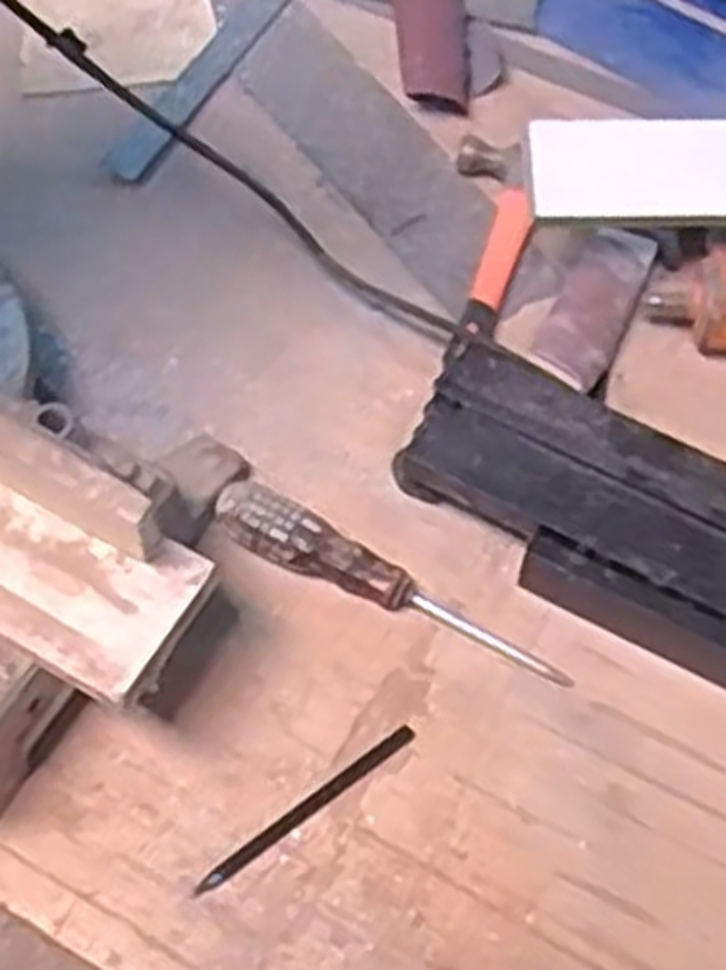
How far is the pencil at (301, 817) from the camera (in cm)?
66.2
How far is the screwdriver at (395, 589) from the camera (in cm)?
70.3
